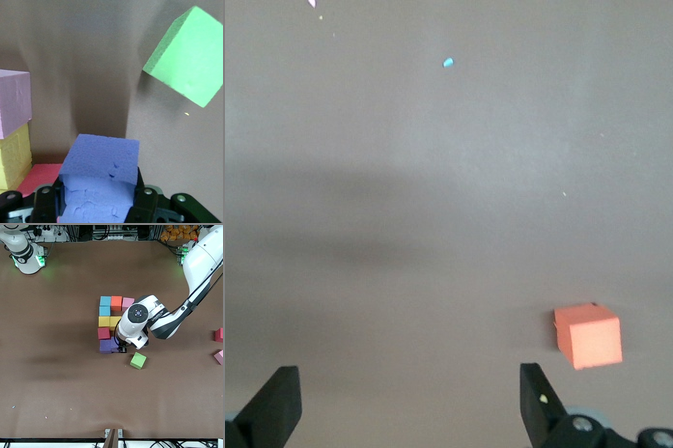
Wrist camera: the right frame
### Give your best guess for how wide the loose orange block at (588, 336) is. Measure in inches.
3.3 in

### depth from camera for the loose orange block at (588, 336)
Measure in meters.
0.458 m

